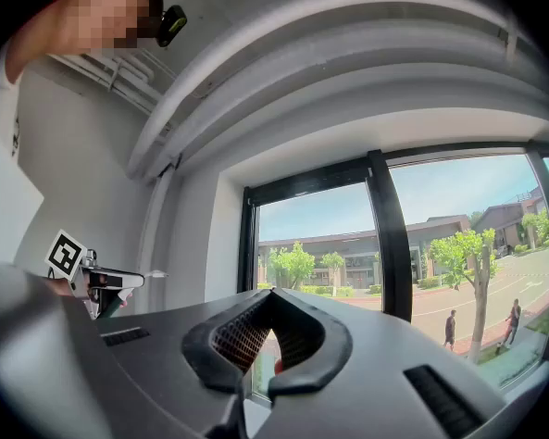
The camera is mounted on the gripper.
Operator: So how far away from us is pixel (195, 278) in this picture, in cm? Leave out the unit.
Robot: 74.2
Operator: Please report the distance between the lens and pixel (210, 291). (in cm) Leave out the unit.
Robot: 69.4
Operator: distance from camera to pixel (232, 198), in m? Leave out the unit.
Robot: 0.966
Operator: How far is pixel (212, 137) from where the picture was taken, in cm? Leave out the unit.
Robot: 90.5
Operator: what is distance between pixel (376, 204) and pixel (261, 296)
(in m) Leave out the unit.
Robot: 0.759
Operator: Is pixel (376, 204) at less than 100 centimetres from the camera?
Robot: Yes
